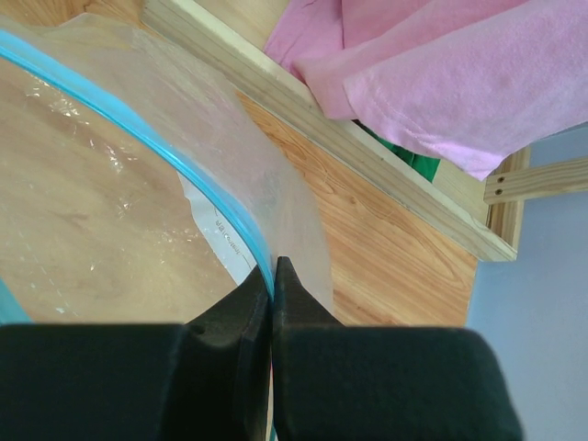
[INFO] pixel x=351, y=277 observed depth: 0.423m
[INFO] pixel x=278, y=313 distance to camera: 0.085m
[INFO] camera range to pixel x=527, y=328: 0.515m
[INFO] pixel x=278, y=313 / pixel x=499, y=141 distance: 0.192m
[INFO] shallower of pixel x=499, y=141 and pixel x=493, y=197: pixel x=499, y=141
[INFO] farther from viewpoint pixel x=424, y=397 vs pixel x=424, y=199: pixel x=424, y=199
